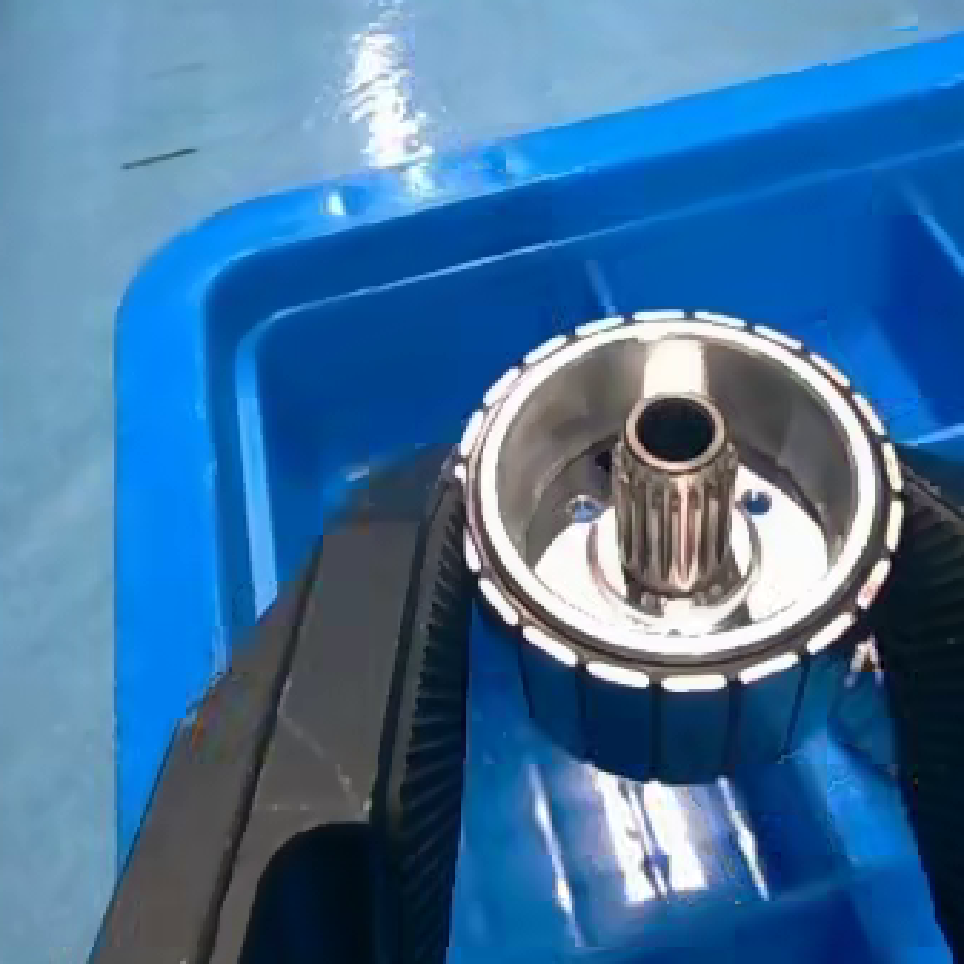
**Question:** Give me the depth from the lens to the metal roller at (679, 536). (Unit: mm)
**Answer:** 86

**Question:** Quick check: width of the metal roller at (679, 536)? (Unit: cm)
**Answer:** 3

